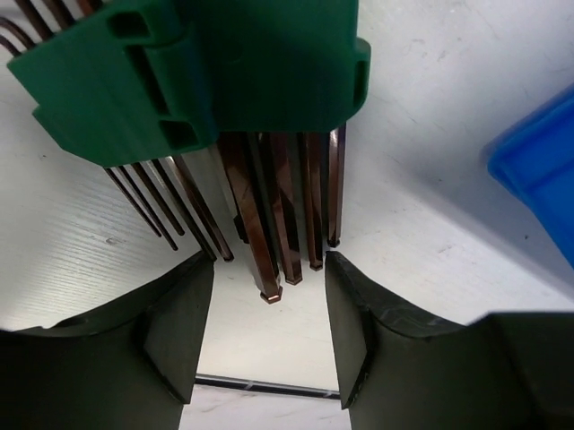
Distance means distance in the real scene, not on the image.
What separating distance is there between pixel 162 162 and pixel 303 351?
191mm

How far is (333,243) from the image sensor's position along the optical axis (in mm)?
141

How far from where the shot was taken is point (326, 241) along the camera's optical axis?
5.59 inches

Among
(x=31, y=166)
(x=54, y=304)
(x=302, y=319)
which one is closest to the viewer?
(x=31, y=166)

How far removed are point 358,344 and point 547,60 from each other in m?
0.090

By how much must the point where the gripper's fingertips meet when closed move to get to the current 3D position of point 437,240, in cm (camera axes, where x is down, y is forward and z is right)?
(-0.7, 0.6, 7.5)

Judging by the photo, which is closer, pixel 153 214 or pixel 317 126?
pixel 317 126

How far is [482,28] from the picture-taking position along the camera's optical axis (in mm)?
85

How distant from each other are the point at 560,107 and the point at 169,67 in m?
0.109

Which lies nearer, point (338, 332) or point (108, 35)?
point (108, 35)

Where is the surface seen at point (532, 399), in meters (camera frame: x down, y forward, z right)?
(0.016, 0.031, 0.022)

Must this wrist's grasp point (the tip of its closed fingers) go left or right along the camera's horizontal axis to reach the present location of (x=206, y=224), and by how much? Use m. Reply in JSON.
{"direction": "left", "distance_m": 0.021}

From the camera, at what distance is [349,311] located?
0.094 m

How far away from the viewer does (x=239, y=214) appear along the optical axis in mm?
116

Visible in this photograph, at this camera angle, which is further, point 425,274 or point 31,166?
point 425,274

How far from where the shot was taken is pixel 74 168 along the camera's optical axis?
108 mm

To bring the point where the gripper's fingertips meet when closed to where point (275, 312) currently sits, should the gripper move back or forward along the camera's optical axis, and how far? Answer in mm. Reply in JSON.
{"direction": "forward", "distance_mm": 48}

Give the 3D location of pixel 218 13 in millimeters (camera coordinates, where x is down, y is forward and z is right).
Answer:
(-38, 64, -11)

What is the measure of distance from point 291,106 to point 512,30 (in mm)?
59

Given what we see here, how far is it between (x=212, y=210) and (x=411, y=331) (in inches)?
3.19

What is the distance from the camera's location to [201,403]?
0.326 meters

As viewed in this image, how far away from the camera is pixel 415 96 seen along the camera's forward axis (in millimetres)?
98

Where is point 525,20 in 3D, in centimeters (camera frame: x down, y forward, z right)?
(-4.8, 8.5, 5.9)

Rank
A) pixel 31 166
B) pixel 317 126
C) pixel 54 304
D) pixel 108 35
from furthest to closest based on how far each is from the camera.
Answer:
pixel 54 304, pixel 31 166, pixel 317 126, pixel 108 35

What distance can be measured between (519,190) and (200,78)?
3.78 inches

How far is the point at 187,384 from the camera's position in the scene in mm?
113

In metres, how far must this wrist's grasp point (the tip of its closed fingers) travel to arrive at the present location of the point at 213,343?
0.106
